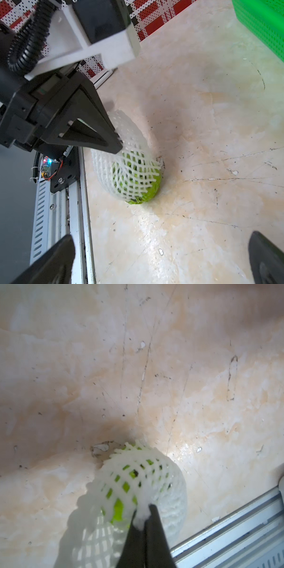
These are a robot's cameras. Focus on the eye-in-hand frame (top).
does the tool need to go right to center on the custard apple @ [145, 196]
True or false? False
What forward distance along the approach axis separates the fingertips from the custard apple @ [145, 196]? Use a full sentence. Ignoring sideways offset, the custard apple @ [145, 196] is ahead of the fingertips along the gripper's axis by 5.5 in.
